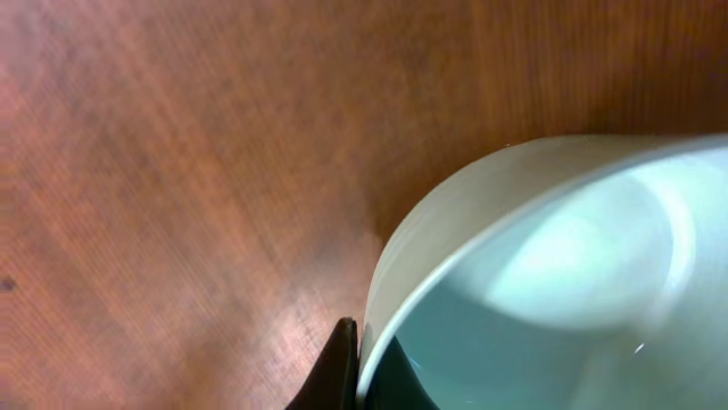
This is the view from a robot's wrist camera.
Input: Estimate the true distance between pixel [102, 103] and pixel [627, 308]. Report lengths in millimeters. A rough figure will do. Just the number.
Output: 164
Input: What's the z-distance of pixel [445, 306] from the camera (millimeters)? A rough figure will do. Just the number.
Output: 117
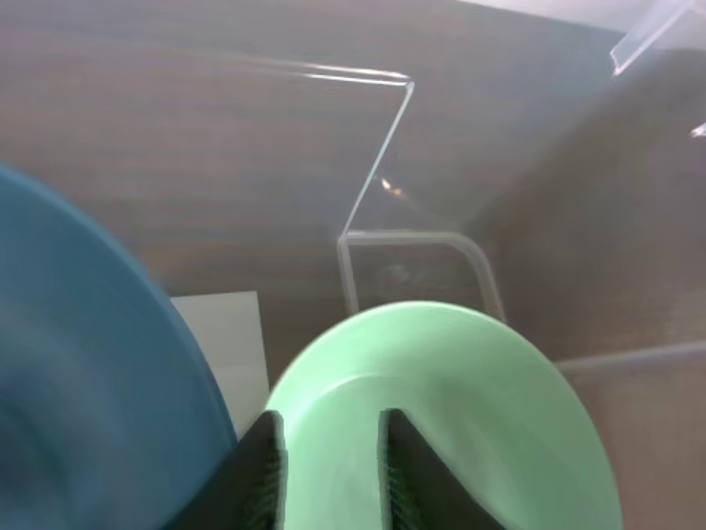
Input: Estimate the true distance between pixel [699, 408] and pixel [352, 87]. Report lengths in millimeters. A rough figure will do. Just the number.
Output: 257
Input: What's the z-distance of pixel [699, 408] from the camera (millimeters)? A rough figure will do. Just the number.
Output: 260
